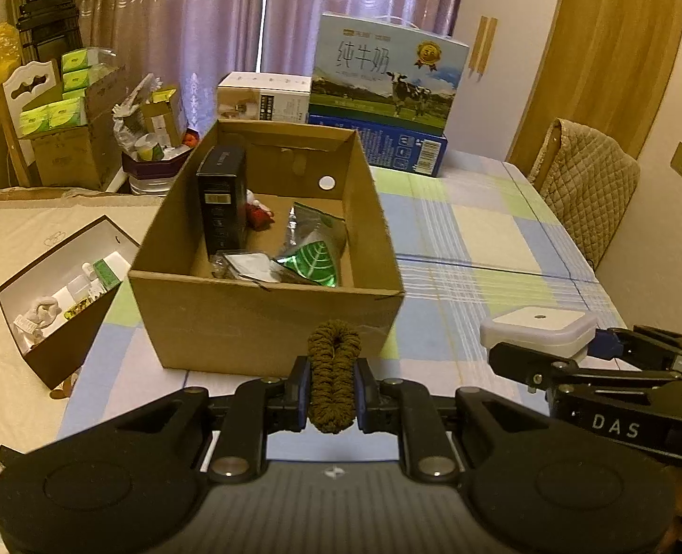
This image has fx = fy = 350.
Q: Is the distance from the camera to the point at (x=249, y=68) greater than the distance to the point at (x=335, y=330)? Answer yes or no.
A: yes
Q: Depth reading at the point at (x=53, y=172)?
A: approximately 35.1 in
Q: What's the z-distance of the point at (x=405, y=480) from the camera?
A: approximately 2.2 in
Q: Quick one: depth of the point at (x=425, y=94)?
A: approximately 23.2 in
